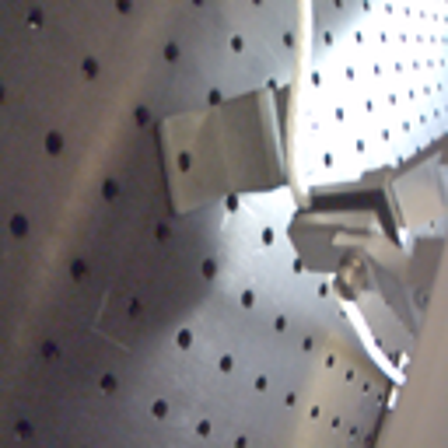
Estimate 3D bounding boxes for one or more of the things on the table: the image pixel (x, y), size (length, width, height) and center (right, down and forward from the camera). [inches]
1. metal bracket: [236, 145], [1.4, 1.1, 1.1], [0.0, -0.8, 5.5] in

